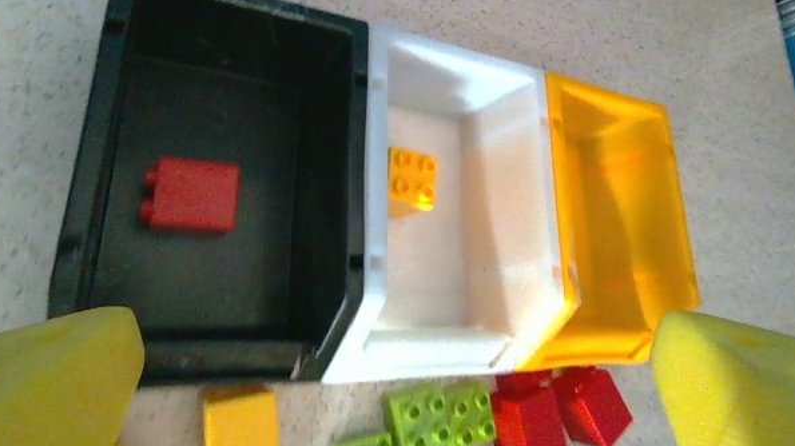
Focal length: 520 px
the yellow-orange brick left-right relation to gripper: right
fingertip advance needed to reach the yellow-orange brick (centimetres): 19
